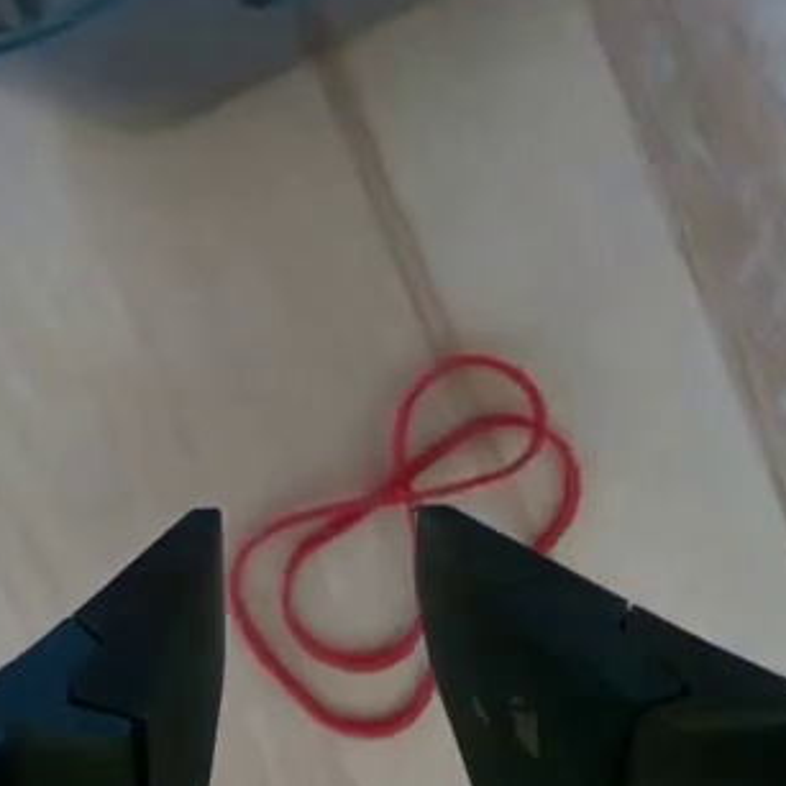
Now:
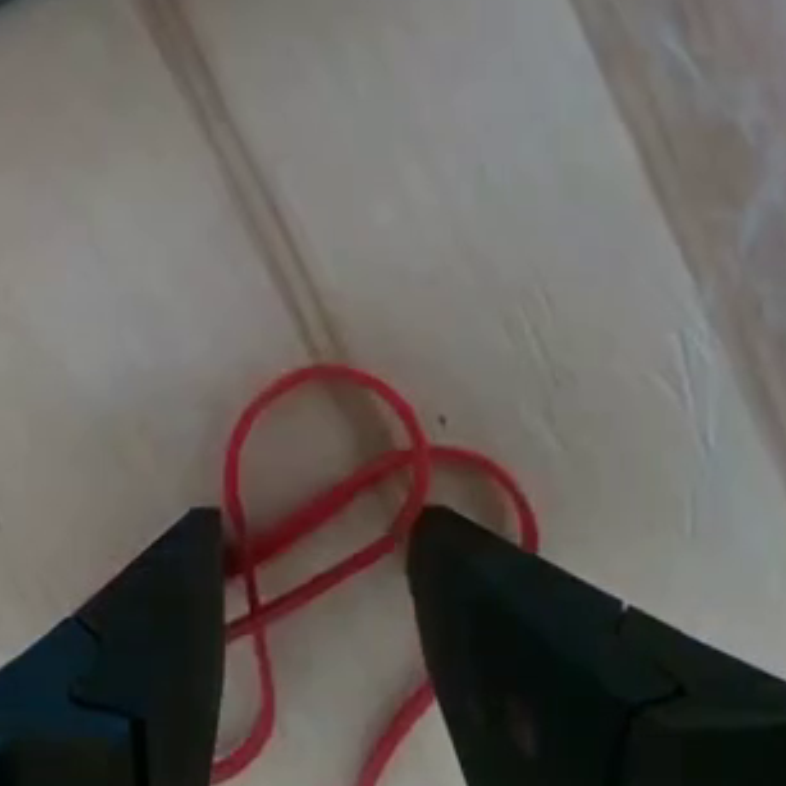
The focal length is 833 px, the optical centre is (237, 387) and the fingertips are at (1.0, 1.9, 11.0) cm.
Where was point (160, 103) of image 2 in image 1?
[337, 169]
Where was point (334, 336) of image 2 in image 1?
[453, 345]
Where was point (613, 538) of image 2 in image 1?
[640, 489]
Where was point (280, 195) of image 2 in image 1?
[420, 246]
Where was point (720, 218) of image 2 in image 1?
[725, 268]
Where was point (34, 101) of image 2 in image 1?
[247, 165]
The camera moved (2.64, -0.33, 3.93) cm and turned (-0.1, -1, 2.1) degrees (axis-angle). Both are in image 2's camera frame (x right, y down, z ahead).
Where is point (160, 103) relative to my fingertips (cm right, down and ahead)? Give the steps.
In image 1: (337, 169)
Lens distortion: small
With the camera's turn undone = (337, 169) rotated by (0.1, 1, -2.1) degrees = (344, 163)
Disparity in x = 344 - 160 = 184 px
Pixels from centre = 344 - 237 = 107 px
Depth = (focal length * move right - pixels from centre * move ahead) / disparity = (833 * 2.64 - 107 * 3.93) / 184 = (2199.12 - 420.51) / 184 = 1778.61 / 184 = 9.7 cm
Right of the camera = (x - centre x) * depth / focal length = (160 - 237) * 9.7 / 833 = -0.9 cm
Down from the camera = (y - centre y) * depth / focal length = (103 - 387) * 9.7 / 833 = -3.3 cm
Offset = (right, down, depth) - fingertips = (-0.9, -3.3, 9.7) - (1.0, 1.9, 11.0) = (-1.9, -5.2, -1.3) cm
Between the fingers? no
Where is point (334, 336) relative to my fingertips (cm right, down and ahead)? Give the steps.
In image 1: (453, 345)
Lens distortion: small
With the camera's turn undone = (453, 345) rotated by (0.1, 1, -2.1) degrees = (467, 335)
Disparity in x = 467 - 334 = 133 px
Pixels from centre = 467 - 237 = 230 px
Depth = (focal length * move right - pixels from centre * move ahead) / disparity = (833 * 2.64 - 230 * 3.93) / 133 = (2199.12 - 903.9) / 133 = 1295.22 / 133 = 9.7 cm
Right of the camera = (x - centre x) * depth / focal length = (334 - 237) * 9.7 / 833 = 1.1 cm
Down from the camera = (y - centre y) * depth / focal length = (336 - 387) * 9.7 / 833 = -0.6 cm
Offset = (right, down, depth) - fingertips = (1.1, -0.6, 9.7) - (1.0, 1.9, 11.0) = (0.1, -2.5, -1.3) cm
Between the fingers? no
